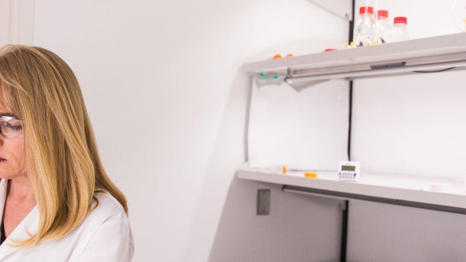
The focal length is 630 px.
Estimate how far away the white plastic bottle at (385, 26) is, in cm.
233.2
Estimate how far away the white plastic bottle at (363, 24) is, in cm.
231.8
